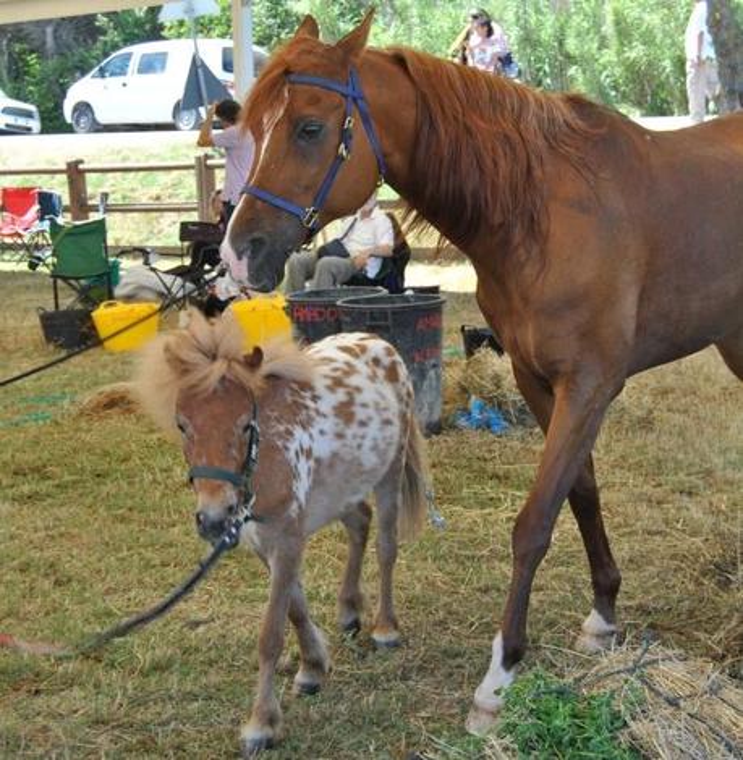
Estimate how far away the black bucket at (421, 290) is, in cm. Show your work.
Edge pixels: (405, 290), (440, 290)
True span ≈ 24.0 cm
Span in the image = 440 − 405 = 35 px
Focal length ≈ 1100 px
Depth = focal length × true span ÷ span in the image = 1100 × 24.0 ÷ 35 = 754.3 cm
